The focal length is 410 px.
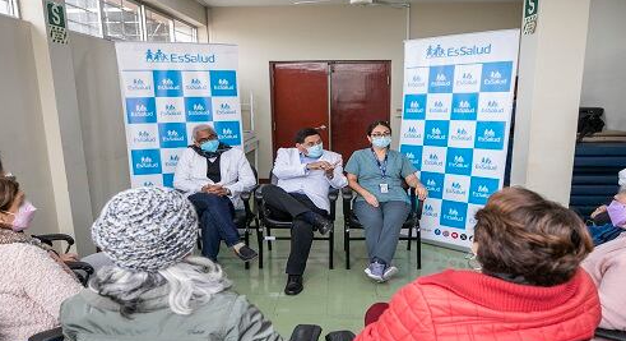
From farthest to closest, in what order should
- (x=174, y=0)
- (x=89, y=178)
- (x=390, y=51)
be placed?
(x=390, y=51) → (x=174, y=0) → (x=89, y=178)

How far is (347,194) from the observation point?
313 cm

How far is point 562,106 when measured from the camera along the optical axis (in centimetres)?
282

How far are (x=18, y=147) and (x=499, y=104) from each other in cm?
343

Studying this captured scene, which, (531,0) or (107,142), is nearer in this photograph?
(531,0)

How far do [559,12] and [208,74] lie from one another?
2.86 m

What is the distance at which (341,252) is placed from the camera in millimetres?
3559

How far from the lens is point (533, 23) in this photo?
9.24 feet

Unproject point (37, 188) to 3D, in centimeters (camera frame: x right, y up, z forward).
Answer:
(-195, -13, 298)

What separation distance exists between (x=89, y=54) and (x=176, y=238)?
3311 mm

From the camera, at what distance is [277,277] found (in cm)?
307

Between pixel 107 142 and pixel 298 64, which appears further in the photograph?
pixel 298 64

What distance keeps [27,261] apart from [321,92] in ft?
17.6

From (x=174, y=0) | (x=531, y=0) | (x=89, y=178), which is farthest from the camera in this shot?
(x=174, y=0)

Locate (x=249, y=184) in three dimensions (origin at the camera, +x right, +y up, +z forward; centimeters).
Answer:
(-52, -12, 337)

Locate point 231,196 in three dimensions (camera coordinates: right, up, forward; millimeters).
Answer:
(-643, -204, 3278)

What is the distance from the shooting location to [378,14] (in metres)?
6.11

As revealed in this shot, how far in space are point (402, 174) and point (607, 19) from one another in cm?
319

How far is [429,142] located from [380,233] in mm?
1011

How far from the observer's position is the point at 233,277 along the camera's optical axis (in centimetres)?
309

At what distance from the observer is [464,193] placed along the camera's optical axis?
11.2ft

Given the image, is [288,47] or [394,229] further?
[288,47]

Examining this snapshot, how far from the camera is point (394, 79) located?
6263mm
